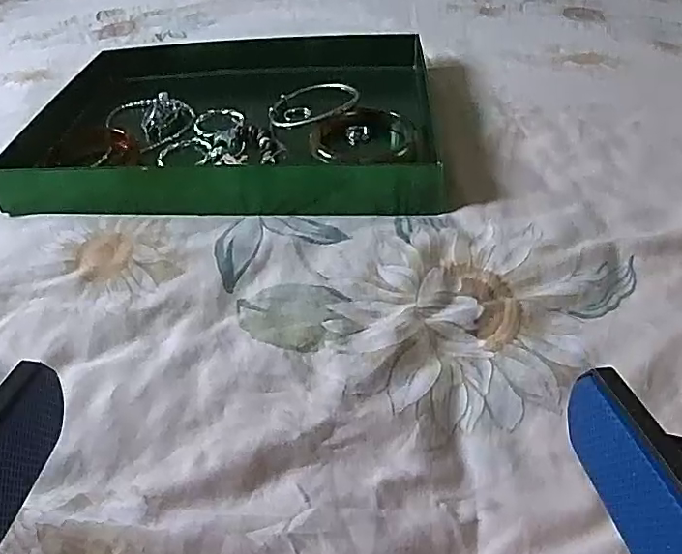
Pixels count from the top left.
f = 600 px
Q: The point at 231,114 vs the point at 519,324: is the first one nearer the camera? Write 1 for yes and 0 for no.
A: 0
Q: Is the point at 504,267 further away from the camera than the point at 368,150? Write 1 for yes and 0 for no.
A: 0
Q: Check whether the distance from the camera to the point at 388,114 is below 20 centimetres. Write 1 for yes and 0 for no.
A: 0
